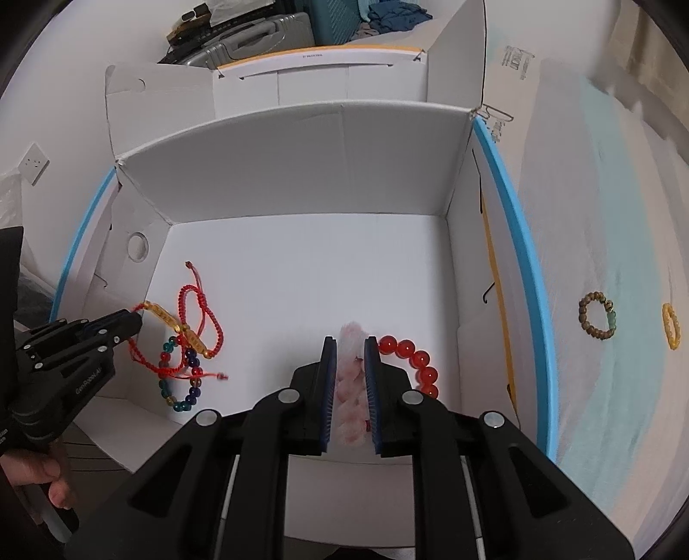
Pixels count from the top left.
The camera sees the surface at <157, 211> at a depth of 25.0 cm.
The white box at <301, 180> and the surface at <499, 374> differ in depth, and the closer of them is the surface at <499, 374>.
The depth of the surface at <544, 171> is 28.0 cm.
